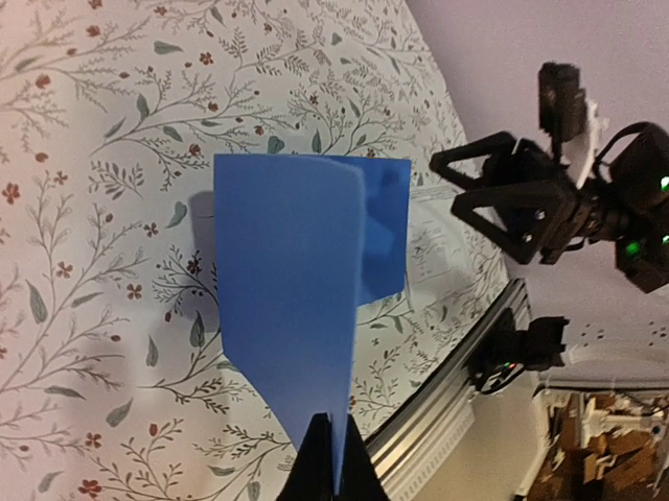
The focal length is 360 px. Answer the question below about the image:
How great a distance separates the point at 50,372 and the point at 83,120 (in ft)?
0.694

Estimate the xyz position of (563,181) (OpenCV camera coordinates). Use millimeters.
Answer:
(172, -47, 223)

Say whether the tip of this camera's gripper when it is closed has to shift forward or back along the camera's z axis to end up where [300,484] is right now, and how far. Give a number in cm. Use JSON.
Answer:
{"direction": "back", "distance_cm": 3.3}

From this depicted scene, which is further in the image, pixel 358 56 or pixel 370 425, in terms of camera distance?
pixel 358 56

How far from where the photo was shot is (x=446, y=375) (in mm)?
505

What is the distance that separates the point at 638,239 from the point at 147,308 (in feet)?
1.445

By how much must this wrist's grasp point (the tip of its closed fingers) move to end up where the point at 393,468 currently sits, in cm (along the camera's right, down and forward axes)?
(8.2, 24.6, 31.6)

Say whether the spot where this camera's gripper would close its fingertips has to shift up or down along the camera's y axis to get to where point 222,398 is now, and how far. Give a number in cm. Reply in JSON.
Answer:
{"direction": "down", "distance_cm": 8.7}

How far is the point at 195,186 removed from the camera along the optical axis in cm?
31.0

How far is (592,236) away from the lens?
0.260m

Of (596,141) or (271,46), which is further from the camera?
(271,46)

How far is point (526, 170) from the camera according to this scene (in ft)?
0.834

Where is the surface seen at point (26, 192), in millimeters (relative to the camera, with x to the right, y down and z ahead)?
(-245, -42, 211)

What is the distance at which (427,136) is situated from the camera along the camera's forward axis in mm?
563

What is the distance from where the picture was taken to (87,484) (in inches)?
7.88

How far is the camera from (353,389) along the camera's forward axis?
390 mm

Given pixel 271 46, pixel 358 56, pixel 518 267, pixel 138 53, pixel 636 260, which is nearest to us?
pixel 636 260

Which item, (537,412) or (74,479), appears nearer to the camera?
(74,479)

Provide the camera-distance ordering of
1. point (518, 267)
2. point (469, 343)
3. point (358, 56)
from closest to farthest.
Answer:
point (358, 56) → point (469, 343) → point (518, 267)

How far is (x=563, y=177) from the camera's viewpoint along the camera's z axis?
226mm

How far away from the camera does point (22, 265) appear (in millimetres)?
204

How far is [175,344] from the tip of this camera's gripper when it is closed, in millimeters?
230

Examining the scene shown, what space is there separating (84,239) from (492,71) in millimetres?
745

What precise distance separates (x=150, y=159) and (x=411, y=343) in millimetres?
386

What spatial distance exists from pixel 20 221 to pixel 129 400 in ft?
0.557

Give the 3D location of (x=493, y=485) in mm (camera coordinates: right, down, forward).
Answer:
(341, 507, 579)

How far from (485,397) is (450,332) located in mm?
180
